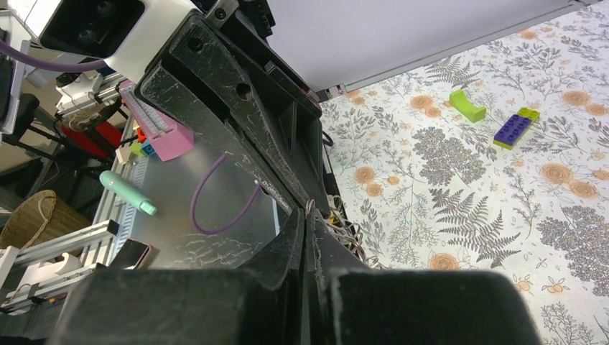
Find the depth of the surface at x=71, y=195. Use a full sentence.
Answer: Looking through the camera, the surface at x=71, y=195 is about 2.299m away.
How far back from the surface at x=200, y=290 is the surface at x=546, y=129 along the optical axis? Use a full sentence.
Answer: Behind the surface at x=200, y=290, at a greater camera distance, sits the surface at x=546, y=129, by 0.507m.
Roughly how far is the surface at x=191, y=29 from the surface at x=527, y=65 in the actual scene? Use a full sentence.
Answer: Taking depth into account, the surface at x=191, y=29 and the surface at x=527, y=65 are 0.731m apart.
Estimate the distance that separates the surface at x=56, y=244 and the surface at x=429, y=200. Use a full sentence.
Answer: Measured point to point, the surface at x=56, y=244 and the surface at x=429, y=200 are 0.818m apart.
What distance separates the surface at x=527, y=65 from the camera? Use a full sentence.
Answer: From the viewpoint of this photo, the surface at x=527, y=65 is 0.643m away.
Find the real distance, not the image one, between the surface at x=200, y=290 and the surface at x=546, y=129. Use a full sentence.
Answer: The distance from the surface at x=200, y=290 to the surface at x=546, y=129 is 0.671m.
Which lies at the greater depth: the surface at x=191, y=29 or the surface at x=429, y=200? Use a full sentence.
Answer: Of the two, the surface at x=191, y=29 and the surface at x=429, y=200, the farther is the surface at x=429, y=200.
